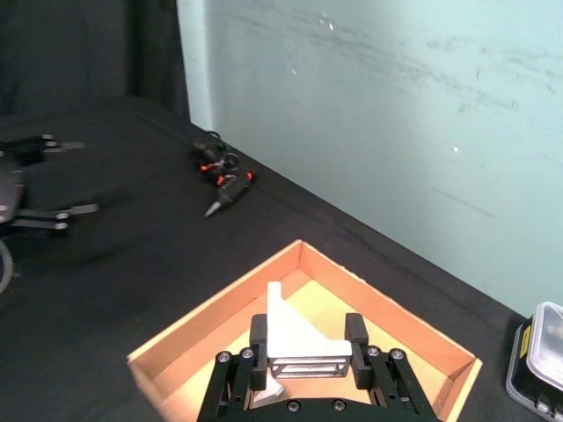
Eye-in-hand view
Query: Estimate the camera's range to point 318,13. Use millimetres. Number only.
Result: 709
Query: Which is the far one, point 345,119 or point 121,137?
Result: point 345,119
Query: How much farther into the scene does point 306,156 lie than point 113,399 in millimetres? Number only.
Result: 617
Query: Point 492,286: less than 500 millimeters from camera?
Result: no
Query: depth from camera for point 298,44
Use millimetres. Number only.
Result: 771
